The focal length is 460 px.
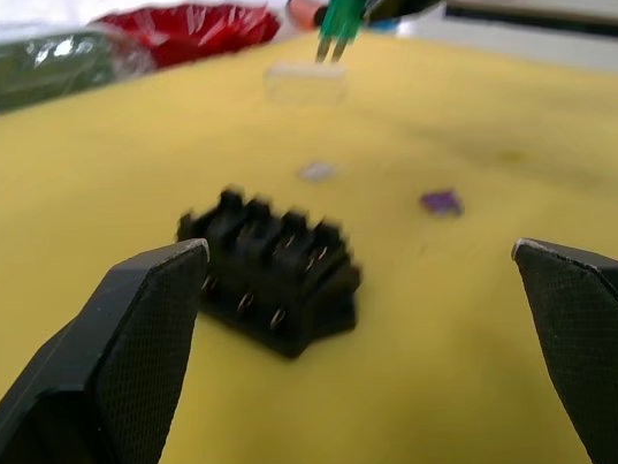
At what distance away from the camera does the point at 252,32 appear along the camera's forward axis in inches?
21.74

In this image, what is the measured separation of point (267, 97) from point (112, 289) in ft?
1.154

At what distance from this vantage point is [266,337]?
16.5 centimetres

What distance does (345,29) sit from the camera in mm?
136

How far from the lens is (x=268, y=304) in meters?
0.167

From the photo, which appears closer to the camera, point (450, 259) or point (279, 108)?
point (450, 259)

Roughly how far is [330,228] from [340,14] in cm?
7.6

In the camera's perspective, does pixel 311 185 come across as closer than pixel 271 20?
Yes

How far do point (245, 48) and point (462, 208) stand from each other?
1.323 feet

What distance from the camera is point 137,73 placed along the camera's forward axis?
48.3 cm

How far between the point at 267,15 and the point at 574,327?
606 millimetres

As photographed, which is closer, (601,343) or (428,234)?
(601,343)

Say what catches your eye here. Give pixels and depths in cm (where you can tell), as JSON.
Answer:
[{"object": "pale grey fuse", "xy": [318, 172], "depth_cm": 27.9}, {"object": "brownish-purple fuse", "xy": [440, 202], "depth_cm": 24.4}, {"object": "clear cover", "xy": [305, 82]}]

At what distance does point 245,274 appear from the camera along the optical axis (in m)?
0.168

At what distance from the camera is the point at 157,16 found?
62.7 centimetres

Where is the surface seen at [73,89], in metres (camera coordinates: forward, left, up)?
(0.427, 0.226, 0.137)

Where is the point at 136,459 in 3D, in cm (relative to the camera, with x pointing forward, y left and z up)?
(6.8, 2.6, -3.4)

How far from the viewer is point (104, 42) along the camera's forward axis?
452 millimetres
